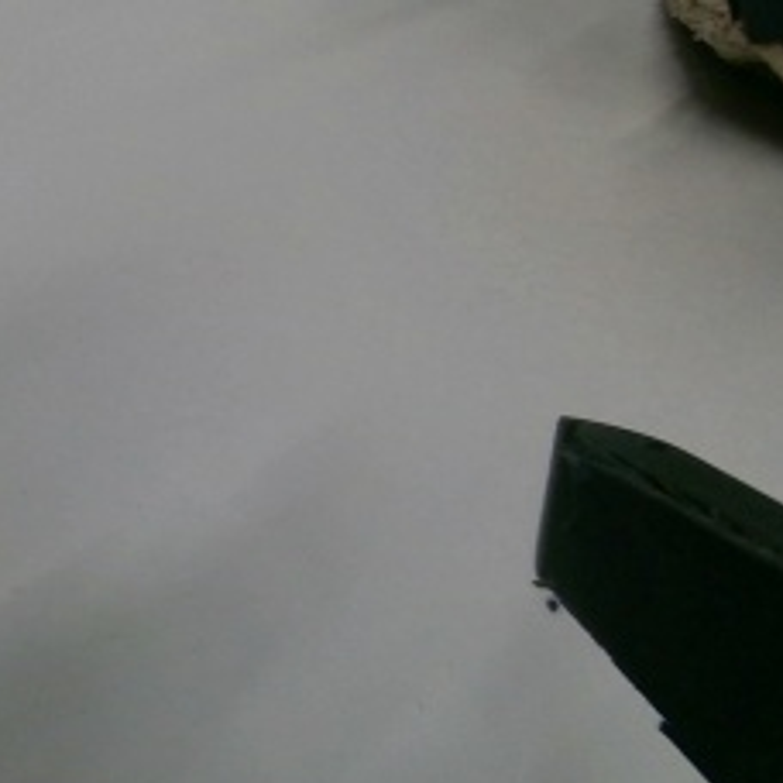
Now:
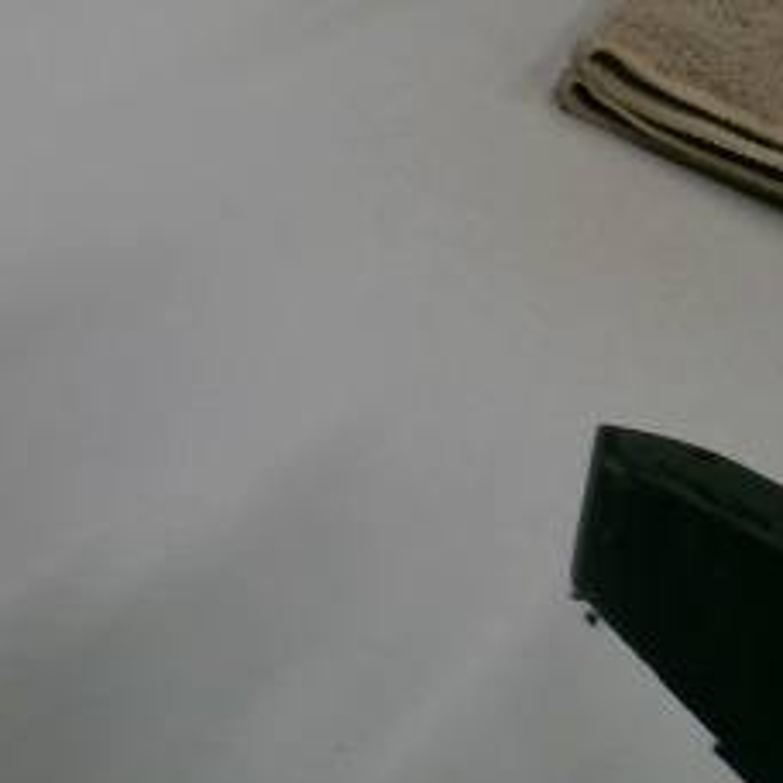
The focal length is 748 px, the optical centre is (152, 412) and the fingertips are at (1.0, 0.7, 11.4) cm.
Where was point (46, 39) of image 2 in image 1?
[91, 36]
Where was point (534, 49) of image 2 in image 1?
[566, 47]
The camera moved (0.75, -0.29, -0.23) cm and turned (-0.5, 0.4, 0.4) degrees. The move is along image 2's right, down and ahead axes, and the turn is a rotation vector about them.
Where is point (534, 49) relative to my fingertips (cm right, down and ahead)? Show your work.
Same point in image 1: (566, 47)
Lens distortion: small, but the shift is too small to rely on once the turn is undone
Depth ≈ 25.3 cm
Right of the camera ≈ 13.1 cm
Down from the camera ≈ -12.4 cm
Offset = (right, down, depth) − fingertips = (13.1, -12.4, 25.3) − (1.0, 0.7, 11.4) = (12.1, -13.1, 13.9) cm
Between the fingers? no
